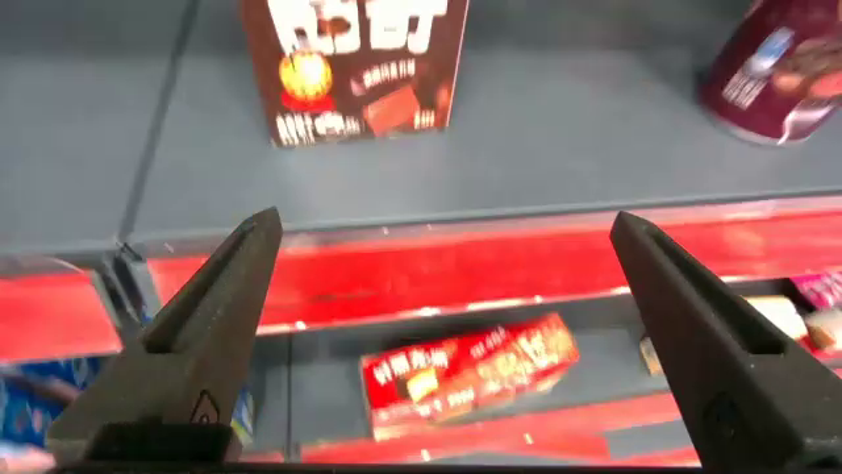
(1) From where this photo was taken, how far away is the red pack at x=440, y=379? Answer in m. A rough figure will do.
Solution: Around 0.47 m
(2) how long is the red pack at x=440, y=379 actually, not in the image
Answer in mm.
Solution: Around 242 mm
